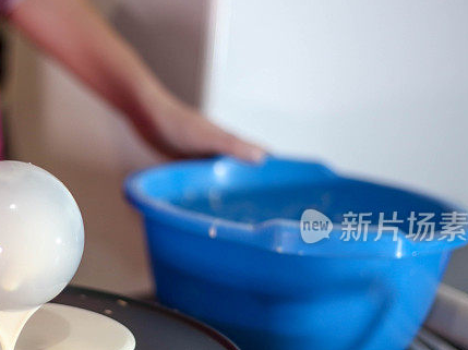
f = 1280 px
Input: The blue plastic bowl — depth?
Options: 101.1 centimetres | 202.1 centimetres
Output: 101.1 centimetres
